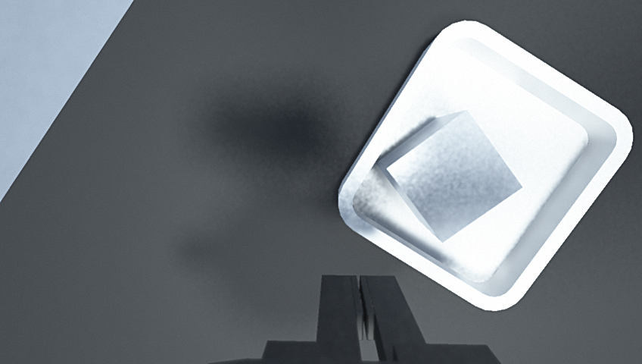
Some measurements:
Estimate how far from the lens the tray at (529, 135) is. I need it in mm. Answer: That's 170mm.
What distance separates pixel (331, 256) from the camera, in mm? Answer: Roughly 186mm.
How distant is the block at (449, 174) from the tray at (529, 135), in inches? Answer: Around 2.7in, point to point.
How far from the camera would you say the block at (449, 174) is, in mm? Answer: It's 135mm away.
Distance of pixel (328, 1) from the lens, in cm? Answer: Its depth is about 17.0cm.
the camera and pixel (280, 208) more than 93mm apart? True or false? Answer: true
